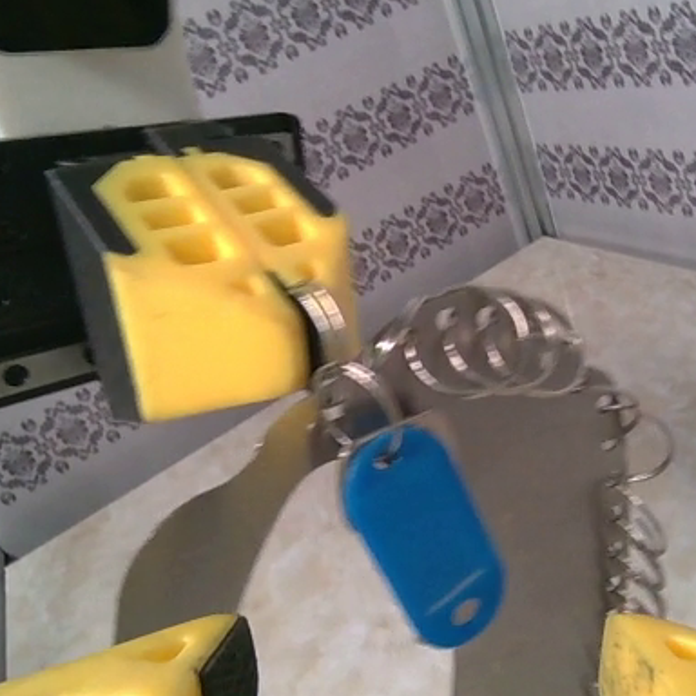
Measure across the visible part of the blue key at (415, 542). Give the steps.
Physical span ≈ 2.2 cm
Edge pixels: (376, 563), (477, 509)
Apparent span = √((477 - 376)² + (563 - 509)²) = 115 px
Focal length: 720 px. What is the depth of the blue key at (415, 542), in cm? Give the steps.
Depth = focal length · physical span / apparent span = 720 · 2.2 / 115 = 13.8 cm
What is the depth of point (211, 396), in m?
0.137
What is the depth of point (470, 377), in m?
0.143
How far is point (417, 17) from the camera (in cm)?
78.8
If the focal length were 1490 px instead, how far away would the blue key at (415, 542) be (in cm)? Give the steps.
Depth = focal length · physical span / apparent span = 1490 · 2.2 / 115 = 28.5 cm
